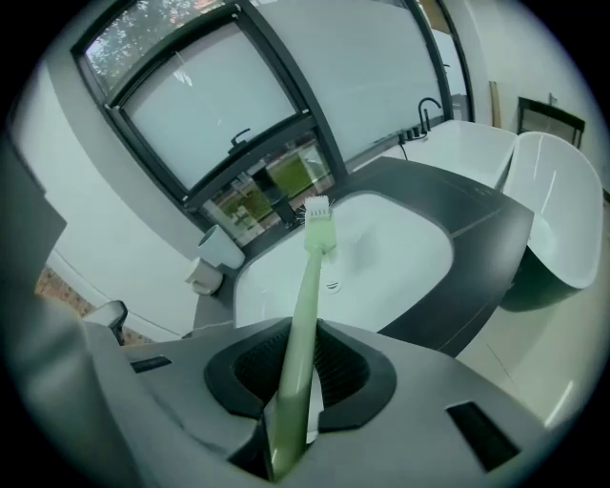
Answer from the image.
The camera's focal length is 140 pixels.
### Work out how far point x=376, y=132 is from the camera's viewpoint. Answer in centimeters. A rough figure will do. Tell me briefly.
From the viewpoint of this photo, point x=376, y=132 is 95 cm away.

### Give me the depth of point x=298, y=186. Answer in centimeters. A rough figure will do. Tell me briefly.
Point x=298, y=186 has a depth from the camera of 103 cm.

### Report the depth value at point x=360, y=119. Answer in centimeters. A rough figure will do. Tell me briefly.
Along the camera's viewing axis, point x=360, y=119 is 86 cm out.

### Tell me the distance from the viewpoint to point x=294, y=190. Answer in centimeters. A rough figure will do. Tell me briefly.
The range from the camera to point x=294, y=190 is 104 cm.

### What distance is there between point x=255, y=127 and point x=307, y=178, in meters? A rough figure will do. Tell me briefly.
A string stretched from point x=255, y=127 to point x=307, y=178 would measure 0.50 m.

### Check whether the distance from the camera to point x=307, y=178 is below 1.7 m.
yes

